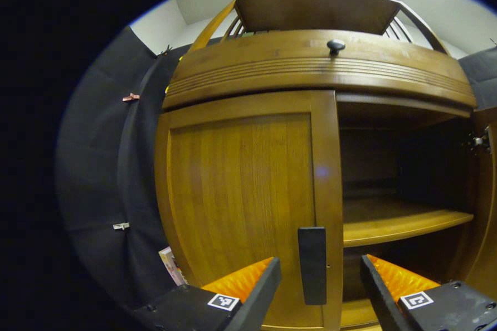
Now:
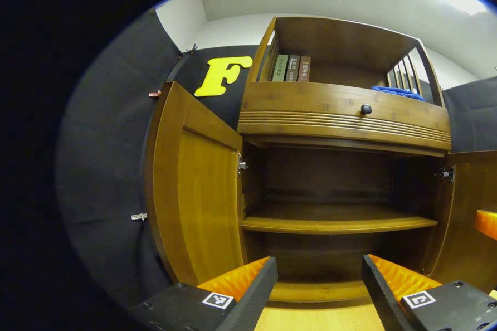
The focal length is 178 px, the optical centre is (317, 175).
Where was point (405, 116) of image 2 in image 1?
[401, 57]
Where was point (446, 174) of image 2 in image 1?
[478, 140]
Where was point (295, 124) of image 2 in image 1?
[228, 81]
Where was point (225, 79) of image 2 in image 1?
hidden
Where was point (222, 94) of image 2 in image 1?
hidden
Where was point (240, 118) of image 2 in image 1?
[169, 92]
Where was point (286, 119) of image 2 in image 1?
[218, 78]
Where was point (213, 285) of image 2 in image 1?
on the gripper
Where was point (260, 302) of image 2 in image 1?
on the gripper
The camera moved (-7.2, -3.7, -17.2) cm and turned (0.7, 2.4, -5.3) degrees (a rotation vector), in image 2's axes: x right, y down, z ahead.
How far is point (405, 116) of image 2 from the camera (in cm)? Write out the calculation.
Match in image 1: (401, 57)
Lens distortion: too large to triangulate
Depth by eye ≈ 39.0 cm
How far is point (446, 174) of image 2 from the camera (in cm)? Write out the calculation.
Match in image 1: (478, 140)
Lens distortion: too large to triangulate
Depth by eye ≈ 40.2 cm
